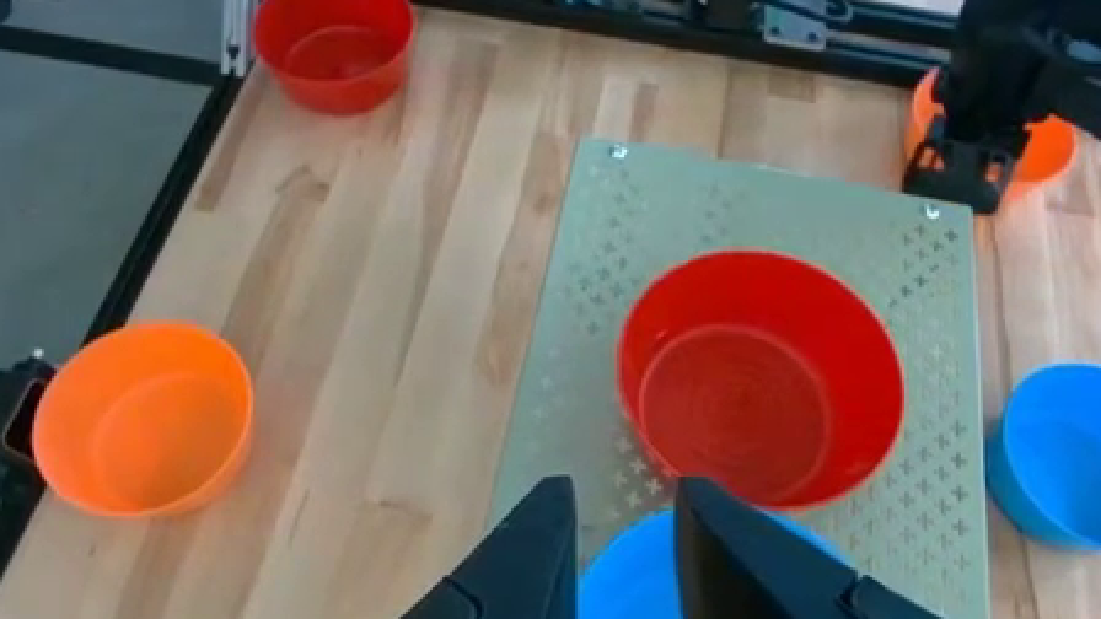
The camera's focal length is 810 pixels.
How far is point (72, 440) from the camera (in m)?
0.462
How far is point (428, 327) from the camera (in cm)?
53.4
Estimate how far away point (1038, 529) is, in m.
0.474
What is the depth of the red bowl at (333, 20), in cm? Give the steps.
Real span ≈ 11.5 cm
Edges: (256, 41), (411, 41)
Span in pixels = 411 - 256 = 155 px
Distance = focal length · real span / span in pixels = 810 · 11.5 / 155 = 60.1 cm
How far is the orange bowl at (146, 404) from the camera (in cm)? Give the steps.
Real span ≈ 11.2 cm
Edges: (142, 325), (142, 514)
Span in pixels = 514 - 325 = 189 px
Distance = focal length · real span / span in pixels = 810 · 11.2 / 189 = 48.0 cm
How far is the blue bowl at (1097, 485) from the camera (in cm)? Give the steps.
Real span ≈ 11.3 cm
Edges: (1096, 367), (1096, 548)
Span in pixels = 548 - 367 = 181 px
Distance = focal length · real span / span in pixels = 810 · 11.3 / 181 = 50.6 cm
